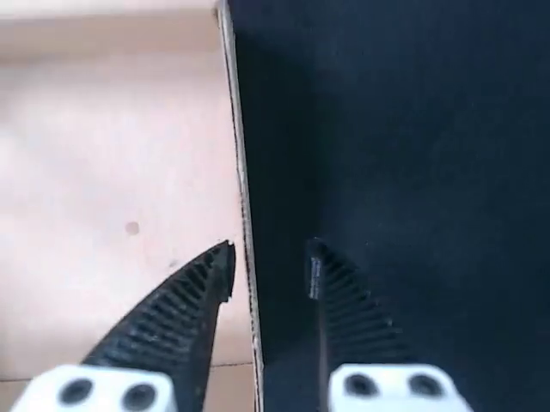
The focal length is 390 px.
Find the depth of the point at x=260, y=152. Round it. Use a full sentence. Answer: The point at x=260, y=152 appears at a camera distance of 16 cm.
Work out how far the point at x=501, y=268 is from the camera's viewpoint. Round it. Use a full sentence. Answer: From the viewpoint of this photo, the point at x=501, y=268 is 17 cm away.
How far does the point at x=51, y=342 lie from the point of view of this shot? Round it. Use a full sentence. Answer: The point at x=51, y=342 sits 19 cm from the camera.
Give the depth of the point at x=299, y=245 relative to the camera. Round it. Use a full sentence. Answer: The z-distance from the camera to the point at x=299, y=245 is 17 cm.
